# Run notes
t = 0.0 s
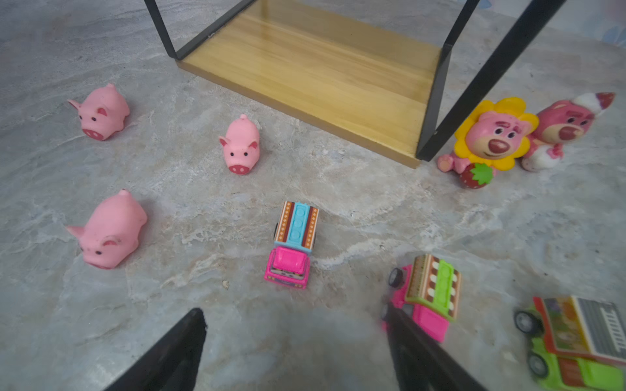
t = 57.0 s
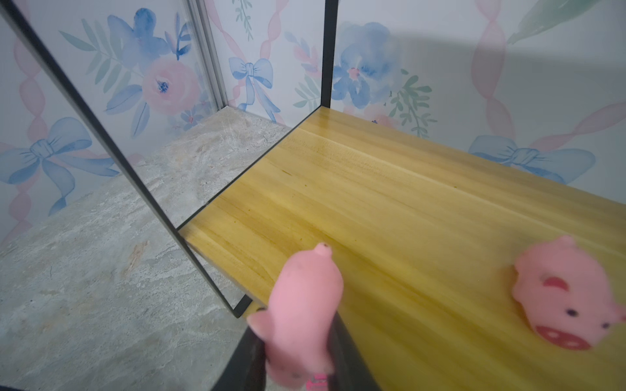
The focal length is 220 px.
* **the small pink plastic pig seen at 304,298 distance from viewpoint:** 3.2 inches
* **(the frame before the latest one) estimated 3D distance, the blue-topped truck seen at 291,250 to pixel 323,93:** 6.8 inches
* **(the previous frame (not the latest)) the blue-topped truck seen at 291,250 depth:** 5.5 inches
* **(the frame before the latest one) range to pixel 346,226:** 7.1 inches
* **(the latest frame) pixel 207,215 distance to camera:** 6.2 inches
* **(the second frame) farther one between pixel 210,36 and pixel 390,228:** pixel 210,36
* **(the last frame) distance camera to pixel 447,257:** 5.3 inches
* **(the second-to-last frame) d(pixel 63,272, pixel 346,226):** 8.2 inches
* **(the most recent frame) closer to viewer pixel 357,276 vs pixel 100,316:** pixel 357,276
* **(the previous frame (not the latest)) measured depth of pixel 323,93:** 9.4 inches
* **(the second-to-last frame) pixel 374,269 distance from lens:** 6.6 inches
